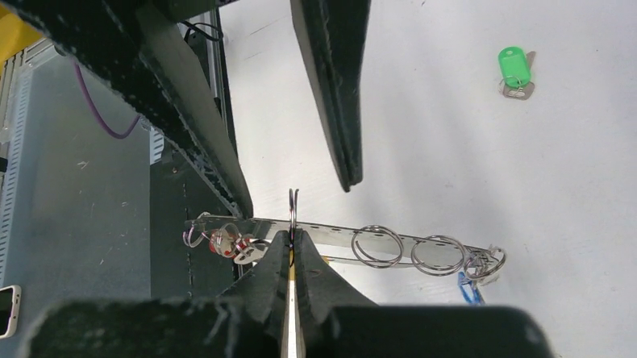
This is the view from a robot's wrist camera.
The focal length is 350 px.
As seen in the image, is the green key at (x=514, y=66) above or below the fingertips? above
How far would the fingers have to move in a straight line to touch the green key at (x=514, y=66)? ~0.321 m
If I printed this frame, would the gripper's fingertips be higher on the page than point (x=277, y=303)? yes
